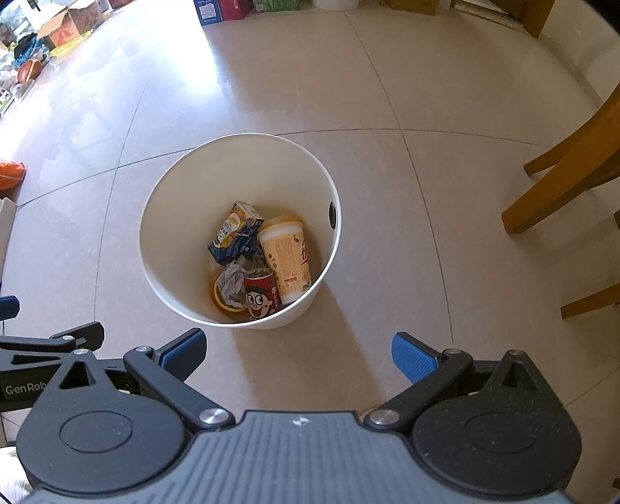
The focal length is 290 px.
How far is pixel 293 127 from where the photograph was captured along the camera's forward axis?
25.85 inches

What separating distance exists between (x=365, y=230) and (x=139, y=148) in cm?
64.5

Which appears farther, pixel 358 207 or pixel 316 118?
pixel 316 118

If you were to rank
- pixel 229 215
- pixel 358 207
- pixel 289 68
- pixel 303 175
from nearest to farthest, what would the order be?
pixel 303 175 → pixel 229 215 → pixel 358 207 → pixel 289 68

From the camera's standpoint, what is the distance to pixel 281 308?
17.97 inches

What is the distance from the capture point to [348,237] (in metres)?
0.569

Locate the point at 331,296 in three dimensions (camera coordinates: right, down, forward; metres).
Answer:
(0.050, 0.055, 0.537)

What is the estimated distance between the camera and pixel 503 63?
0.784 meters

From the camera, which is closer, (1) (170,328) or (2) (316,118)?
(1) (170,328)

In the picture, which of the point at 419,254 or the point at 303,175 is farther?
the point at 419,254

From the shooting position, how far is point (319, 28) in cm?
81.6

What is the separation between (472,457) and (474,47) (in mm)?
1434

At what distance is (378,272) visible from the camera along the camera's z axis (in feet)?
1.796

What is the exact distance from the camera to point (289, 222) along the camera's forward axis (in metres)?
0.455

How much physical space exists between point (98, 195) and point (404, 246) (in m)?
0.785

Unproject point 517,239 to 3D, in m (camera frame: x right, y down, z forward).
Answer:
(0.515, -0.066, 0.558)

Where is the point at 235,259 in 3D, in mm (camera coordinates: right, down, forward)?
(-120, -13, 499)

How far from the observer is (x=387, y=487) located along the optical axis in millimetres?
37

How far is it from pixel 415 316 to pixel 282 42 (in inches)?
37.91

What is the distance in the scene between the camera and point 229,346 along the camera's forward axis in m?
0.513

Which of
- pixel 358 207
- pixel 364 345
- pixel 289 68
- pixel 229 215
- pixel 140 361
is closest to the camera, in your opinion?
pixel 140 361

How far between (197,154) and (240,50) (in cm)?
75.8

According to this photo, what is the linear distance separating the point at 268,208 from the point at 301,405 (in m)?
0.353
